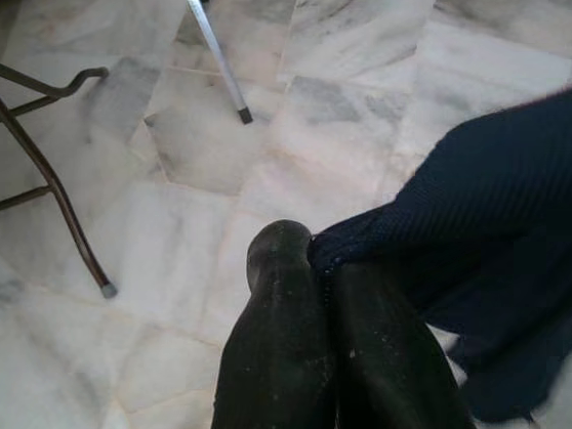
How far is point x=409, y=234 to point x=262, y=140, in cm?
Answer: roughly 79.2 cm
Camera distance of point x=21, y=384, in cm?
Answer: roughly 76.0 cm
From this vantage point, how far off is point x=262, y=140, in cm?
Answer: roughly 84.9 cm
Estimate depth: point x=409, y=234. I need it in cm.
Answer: roughly 7.5 cm
